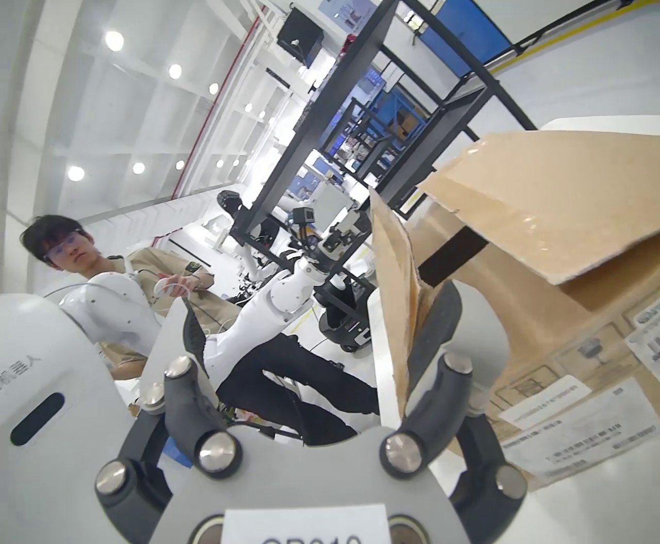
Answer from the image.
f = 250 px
Prompt: Which of these is closer to the viewer: point (409, 101) or point (543, 333)?
Response: Point (543, 333).

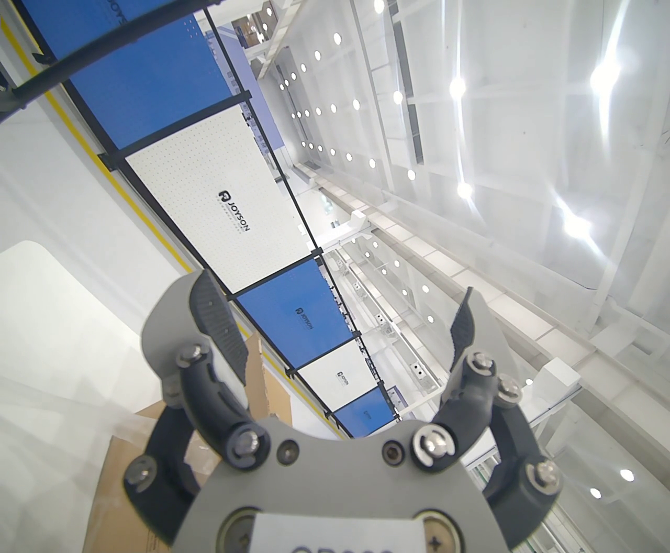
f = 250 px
Prompt: Which of these is closer to the viewer: point (209, 245) or point (109, 257)?
Response: Point (109, 257).

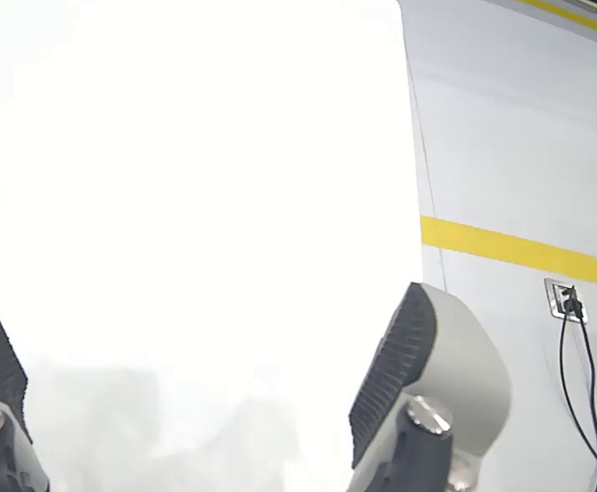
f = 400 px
Prompt: Which of these is closer to the viewer: point (583, 42) or point (94, 40)?
Response: Point (94, 40).

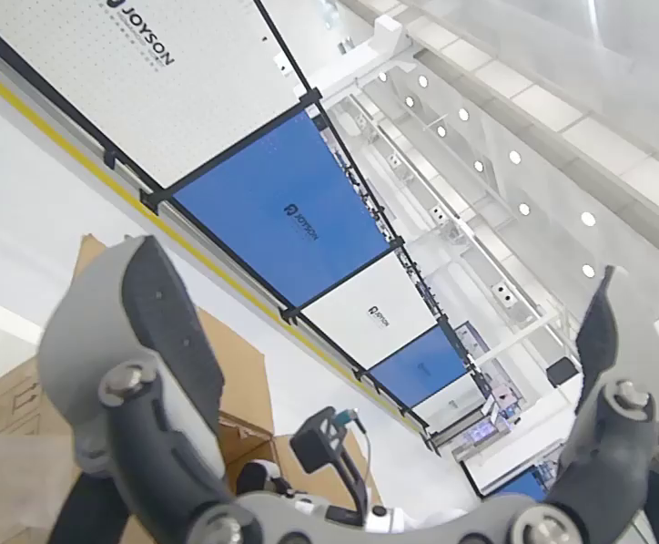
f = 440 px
Prompt: Which of these is closer to the viewer: point (301, 253) or point (507, 276)?
Response: Point (301, 253).

